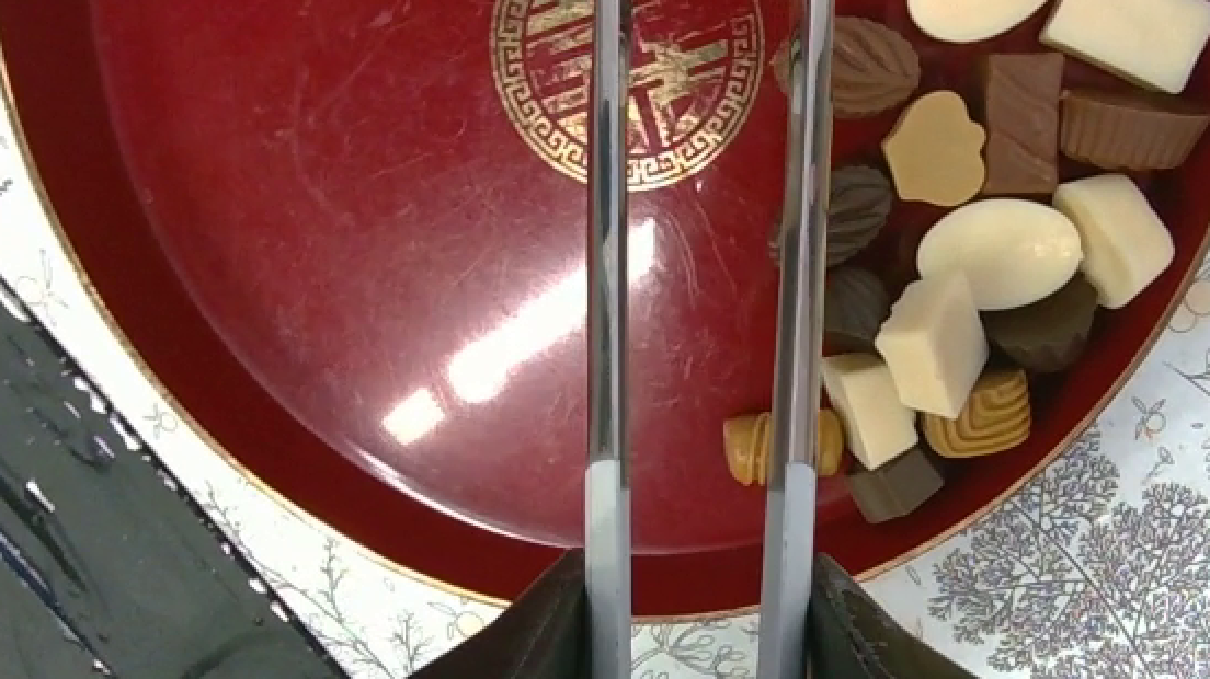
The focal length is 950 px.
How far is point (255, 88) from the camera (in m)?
0.249
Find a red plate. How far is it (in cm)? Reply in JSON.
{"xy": [314, 246], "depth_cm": 26.1}
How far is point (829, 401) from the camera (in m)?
0.261
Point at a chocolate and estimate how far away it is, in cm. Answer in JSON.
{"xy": [1002, 248], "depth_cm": 23.8}
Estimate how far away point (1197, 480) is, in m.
0.275
